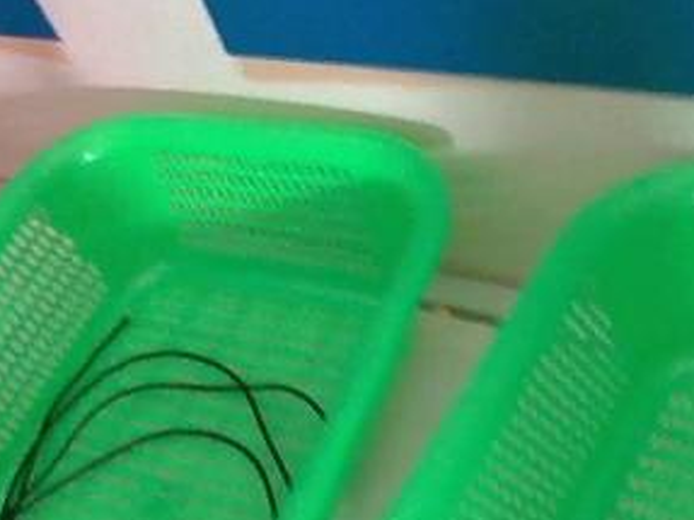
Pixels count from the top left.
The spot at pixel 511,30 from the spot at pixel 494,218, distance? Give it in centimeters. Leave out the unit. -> 12.4
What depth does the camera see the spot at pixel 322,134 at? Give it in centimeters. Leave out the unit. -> 48.5
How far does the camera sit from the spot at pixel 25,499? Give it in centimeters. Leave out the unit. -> 50.4
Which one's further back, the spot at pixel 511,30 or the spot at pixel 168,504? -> spot at pixel 168,504
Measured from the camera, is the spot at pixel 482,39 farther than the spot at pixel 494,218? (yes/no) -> No
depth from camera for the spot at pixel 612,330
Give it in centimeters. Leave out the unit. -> 41.6
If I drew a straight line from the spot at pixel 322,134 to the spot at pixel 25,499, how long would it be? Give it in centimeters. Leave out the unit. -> 25.3
